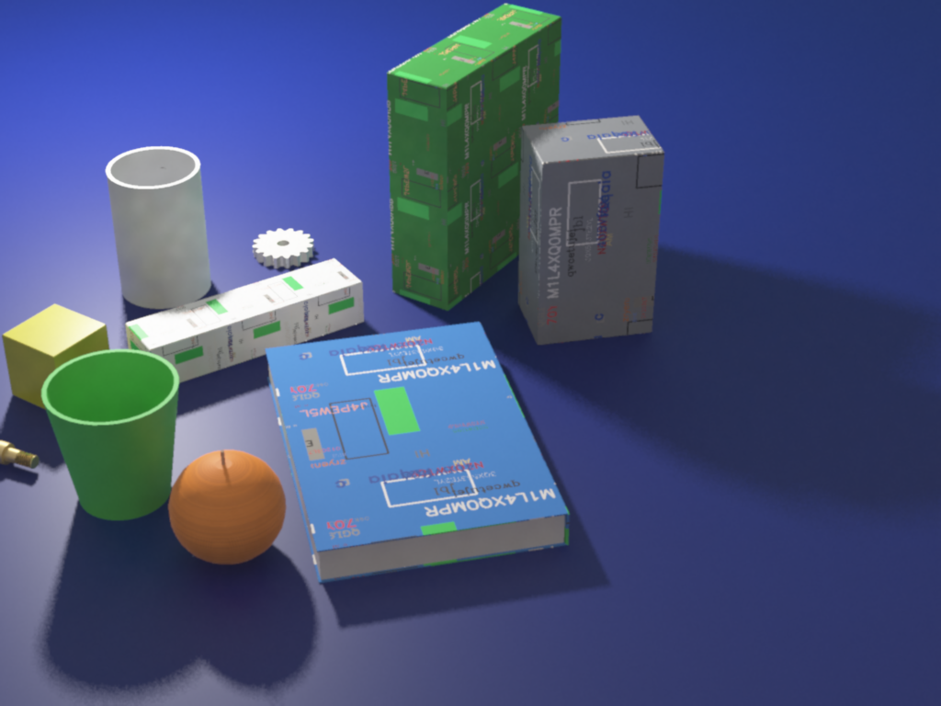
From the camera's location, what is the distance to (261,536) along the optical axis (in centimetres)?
106.7

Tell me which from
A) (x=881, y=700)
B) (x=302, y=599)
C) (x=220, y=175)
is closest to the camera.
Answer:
(x=881, y=700)

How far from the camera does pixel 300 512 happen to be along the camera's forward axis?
114.0cm

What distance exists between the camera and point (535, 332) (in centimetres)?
131.9

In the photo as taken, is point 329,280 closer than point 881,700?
No

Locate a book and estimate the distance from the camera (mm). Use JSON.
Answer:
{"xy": [411, 452], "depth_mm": 1153}

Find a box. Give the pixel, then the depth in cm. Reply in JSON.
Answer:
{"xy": [589, 228], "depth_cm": 126.9}

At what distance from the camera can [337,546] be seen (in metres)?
1.068

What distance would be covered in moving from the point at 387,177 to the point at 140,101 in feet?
1.010

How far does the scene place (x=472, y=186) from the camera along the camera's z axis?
1.333m

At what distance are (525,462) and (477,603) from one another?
12.1 centimetres

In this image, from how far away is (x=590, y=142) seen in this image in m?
1.259

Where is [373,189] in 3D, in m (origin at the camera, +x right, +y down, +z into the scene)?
(-0.089, -0.150, 1.539)

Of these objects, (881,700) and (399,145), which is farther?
(399,145)

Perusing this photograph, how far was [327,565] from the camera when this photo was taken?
107.6 centimetres

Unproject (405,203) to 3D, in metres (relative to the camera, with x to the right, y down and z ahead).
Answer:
(-0.051, -0.118, 1.331)

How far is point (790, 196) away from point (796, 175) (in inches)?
1.74

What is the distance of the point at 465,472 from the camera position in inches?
44.67

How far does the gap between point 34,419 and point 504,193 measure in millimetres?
419
